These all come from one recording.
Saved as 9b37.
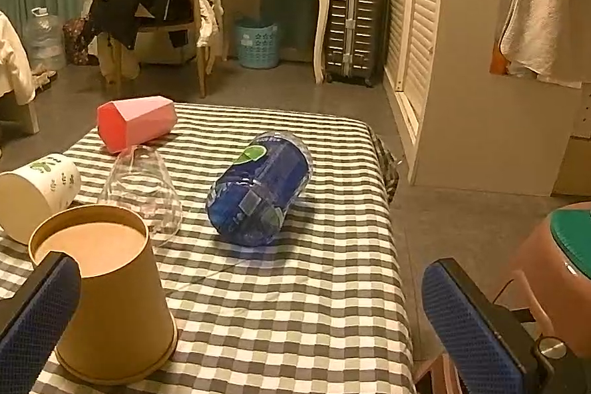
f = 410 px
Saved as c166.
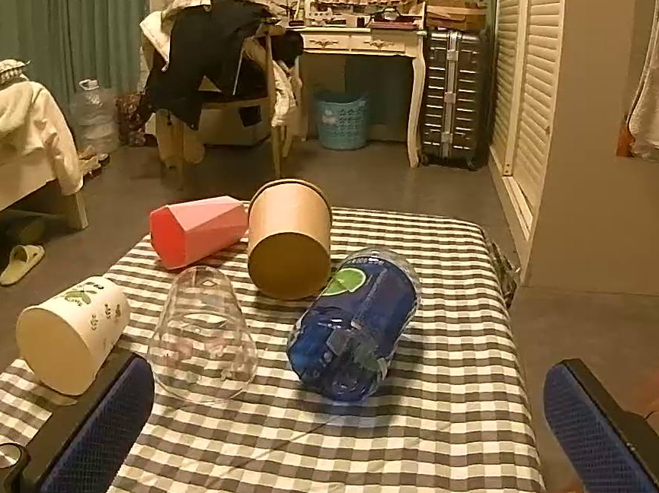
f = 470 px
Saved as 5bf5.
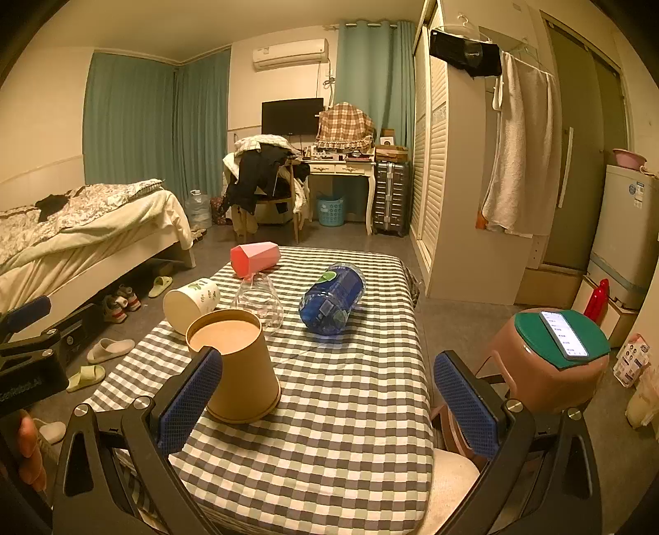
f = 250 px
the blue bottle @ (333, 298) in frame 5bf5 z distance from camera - 32 centimeters
